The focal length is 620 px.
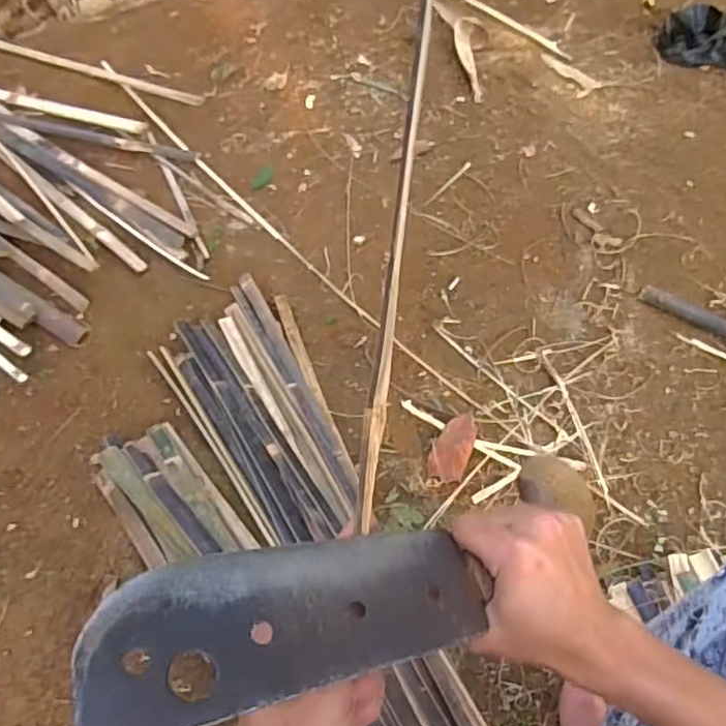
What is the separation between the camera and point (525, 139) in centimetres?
153.5

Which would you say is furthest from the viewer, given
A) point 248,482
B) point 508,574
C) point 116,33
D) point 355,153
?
point 116,33

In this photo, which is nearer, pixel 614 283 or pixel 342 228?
pixel 614 283

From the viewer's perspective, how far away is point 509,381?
44.09 inches

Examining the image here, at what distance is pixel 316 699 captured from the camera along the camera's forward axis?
28.2 cm

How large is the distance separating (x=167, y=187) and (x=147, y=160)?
0.106 m

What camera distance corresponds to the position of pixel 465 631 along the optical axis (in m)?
0.322

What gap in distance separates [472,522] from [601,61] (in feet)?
5.645

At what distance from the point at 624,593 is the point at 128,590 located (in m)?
0.799

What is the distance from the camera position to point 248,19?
1.873m

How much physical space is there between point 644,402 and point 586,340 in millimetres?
167

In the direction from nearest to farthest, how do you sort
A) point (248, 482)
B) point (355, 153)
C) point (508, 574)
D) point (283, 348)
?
point (508, 574) → point (248, 482) → point (283, 348) → point (355, 153)

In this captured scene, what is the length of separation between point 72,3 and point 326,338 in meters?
1.841

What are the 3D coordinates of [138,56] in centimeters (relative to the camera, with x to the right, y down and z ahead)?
(-56.4, -76.8, 179.3)

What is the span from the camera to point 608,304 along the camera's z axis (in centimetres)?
120.4

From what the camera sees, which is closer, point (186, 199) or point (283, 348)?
point (283, 348)

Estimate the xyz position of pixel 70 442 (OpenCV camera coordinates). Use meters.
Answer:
(-0.495, 0.146, 1.109)

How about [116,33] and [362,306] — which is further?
[116,33]

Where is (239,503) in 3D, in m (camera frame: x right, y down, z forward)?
(-0.193, 0.229, 0.985)

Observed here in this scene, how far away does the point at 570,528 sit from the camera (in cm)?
35.5

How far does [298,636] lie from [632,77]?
1.804m

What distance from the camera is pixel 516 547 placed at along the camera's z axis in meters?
0.329

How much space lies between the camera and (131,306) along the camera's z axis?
1.285 m
